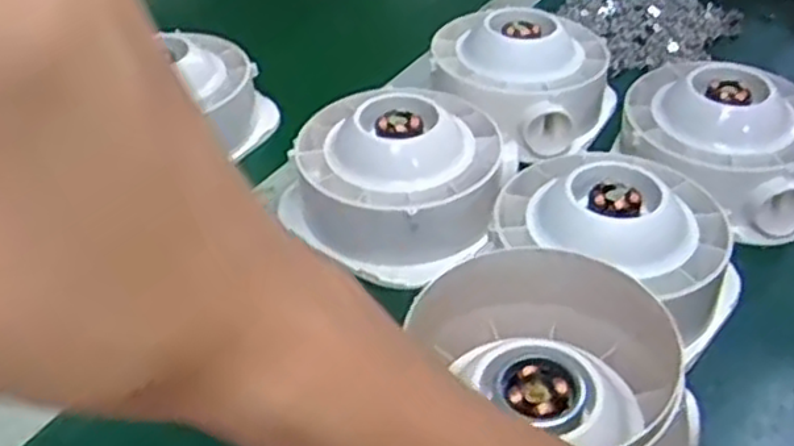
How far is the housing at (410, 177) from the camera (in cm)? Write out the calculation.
Opposite edges: (289, 160), (516, 160)
Physical span ≈ 14.6 cm
Span in pixels = 516 - 289 = 227 px
Focal length ≈ 870 px
Depth = focal length × physical span / span in pixels = 870 × 14.6 / 227 = 56.0 cm
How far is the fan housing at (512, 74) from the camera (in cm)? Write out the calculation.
Opposite edges: (431, 86), (609, 86)
Physical span ≈ 12.9 cm
Span in pixels = 609 - 431 = 178 px
Depth = focal length × physical span / span in pixels = 870 × 12.9 / 178 = 63.1 cm
